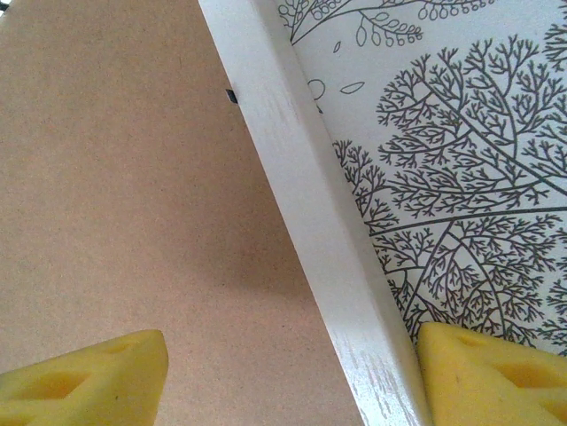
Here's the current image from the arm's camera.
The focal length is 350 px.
Q: From where this photo was taken, how far away is the board near (116, 177)?
A: 7.1 cm
B: 14.5 cm
A: B: 14.5 cm
Q: Tell me how far into the scene the point at (521, 132) sits, measured from the camera.
A: 11.6 cm
B: 7.7 cm
C: 26.3 cm
D: 17.4 cm
A: B: 7.7 cm
Q: Figure out whether the point at (400, 278) or the point at (164, 121) is nearer the camera.
A: the point at (400, 278)
B: the point at (164, 121)
A: A: the point at (400, 278)
Q: Guess how far the point at (415, 175) is from the lens.
A: 20.9 cm
B: 31.9 cm
C: 8.9 cm
D: 13.6 cm
A: C: 8.9 cm
